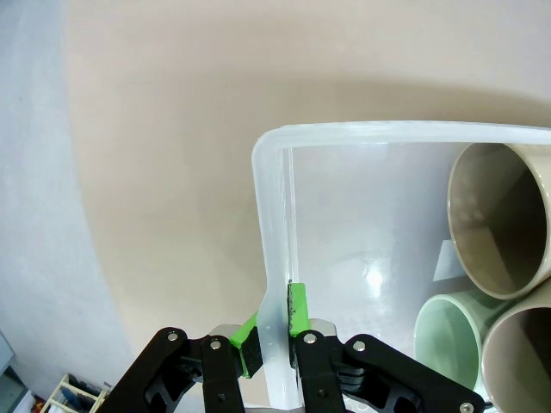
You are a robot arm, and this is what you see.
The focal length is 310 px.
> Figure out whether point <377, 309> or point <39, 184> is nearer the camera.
point <377, 309>
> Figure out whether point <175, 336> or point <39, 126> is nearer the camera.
point <175, 336>
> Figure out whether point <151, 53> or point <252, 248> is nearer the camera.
point <151, 53>
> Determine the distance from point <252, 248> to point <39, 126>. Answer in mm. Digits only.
1545
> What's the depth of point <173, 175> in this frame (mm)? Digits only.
229
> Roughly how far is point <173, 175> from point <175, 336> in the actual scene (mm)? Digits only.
147
